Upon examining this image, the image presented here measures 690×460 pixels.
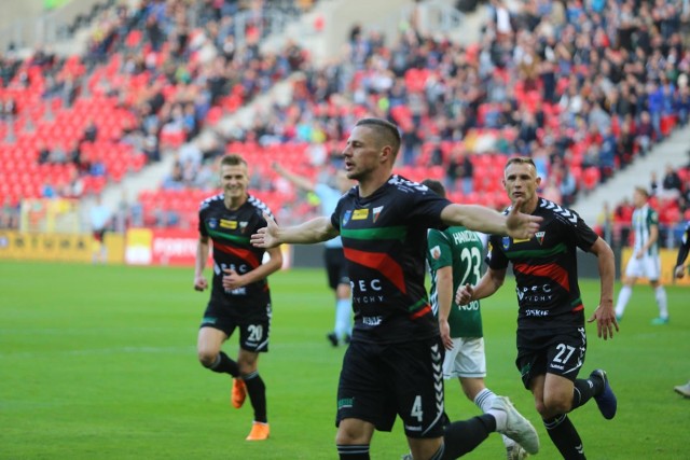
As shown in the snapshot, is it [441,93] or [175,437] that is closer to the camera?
[175,437]

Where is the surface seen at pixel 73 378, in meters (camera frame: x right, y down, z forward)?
(-2.98, 1.64, 25.97)

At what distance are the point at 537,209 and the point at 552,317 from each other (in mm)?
812

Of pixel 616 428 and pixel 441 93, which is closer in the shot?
pixel 616 428

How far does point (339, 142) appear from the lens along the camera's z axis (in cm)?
7925

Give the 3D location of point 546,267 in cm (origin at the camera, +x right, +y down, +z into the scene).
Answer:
(140, 26, 1648)

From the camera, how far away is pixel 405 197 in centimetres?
1316

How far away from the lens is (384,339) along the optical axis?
13.4 meters

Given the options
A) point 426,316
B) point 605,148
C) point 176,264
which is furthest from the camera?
point 176,264

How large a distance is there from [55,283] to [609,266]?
139ft

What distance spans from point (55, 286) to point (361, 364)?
43408mm

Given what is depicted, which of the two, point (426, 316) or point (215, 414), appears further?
point (215, 414)

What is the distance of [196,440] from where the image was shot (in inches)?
756

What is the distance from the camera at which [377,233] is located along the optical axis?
43.6 ft

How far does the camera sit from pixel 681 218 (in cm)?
5966

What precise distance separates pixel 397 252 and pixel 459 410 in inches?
361

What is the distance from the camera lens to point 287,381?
85.9 ft

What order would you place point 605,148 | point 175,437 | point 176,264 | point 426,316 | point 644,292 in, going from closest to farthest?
point 426,316 < point 175,437 < point 644,292 < point 605,148 < point 176,264

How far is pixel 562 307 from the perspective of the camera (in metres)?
16.4

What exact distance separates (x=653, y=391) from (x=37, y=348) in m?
9.92

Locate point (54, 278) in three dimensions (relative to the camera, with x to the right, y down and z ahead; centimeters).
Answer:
(-769, 128, 6247)

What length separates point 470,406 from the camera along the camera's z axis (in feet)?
75.0

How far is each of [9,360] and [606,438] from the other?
1106 cm
